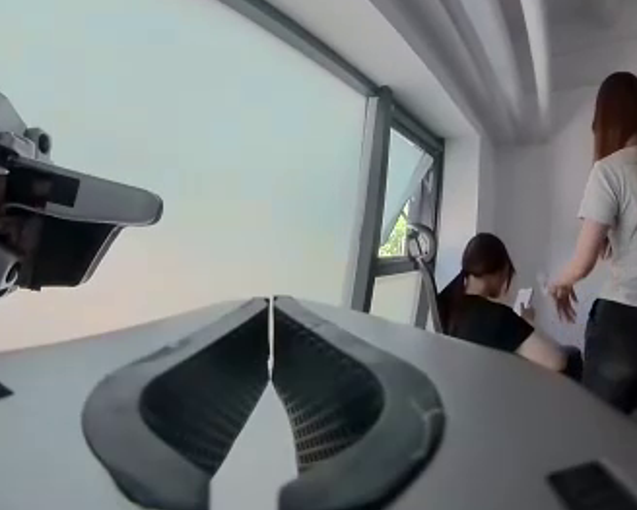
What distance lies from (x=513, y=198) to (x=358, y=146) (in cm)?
203.7

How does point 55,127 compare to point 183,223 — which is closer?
point 55,127

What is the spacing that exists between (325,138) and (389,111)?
1.400ft

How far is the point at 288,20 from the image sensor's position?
807mm

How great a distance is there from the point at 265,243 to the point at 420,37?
42.03 inches

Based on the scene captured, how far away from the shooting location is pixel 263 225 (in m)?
1.02

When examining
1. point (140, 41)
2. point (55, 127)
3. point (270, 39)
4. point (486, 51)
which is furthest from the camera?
point (486, 51)

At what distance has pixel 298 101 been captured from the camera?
102.6cm

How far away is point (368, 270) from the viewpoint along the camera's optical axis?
1385mm

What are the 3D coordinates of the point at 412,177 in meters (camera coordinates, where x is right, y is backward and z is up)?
(0.672, -2.000, 0.517)

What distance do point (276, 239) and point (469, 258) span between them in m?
0.76

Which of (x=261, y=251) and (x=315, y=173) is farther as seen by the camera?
(x=315, y=173)

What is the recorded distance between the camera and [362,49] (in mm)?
984

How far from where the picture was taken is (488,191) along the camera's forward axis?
2.24m

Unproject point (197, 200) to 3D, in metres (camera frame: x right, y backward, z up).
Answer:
(-0.359, -0.815, 0.150)

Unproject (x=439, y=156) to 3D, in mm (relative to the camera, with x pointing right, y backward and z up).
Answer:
(905, -2018, 676)

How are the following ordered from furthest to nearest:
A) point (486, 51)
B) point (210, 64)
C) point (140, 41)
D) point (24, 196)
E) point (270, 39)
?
point (486, 51), point (270, 39), point (210, 64), point (140, 41), point (24, 196)

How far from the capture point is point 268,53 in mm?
876

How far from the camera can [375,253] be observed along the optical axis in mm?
1407

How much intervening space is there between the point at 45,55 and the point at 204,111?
0.47 meters

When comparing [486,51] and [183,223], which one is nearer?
[183,223]

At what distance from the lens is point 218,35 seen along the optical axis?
71.7 cm

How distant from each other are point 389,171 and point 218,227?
1212mm
